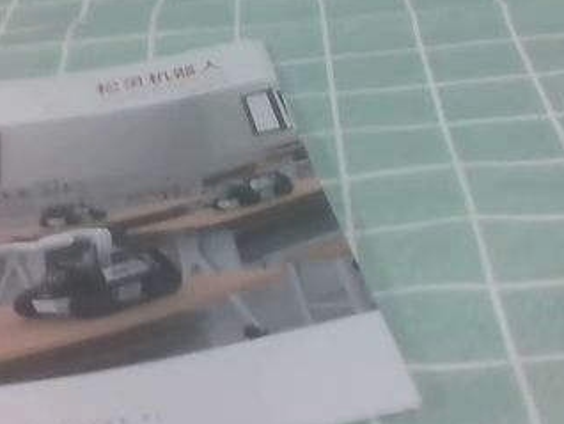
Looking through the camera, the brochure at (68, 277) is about 41.1 cm away.
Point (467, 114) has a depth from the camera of 49.1 cm.
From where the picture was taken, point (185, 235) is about 42.7 cm away.
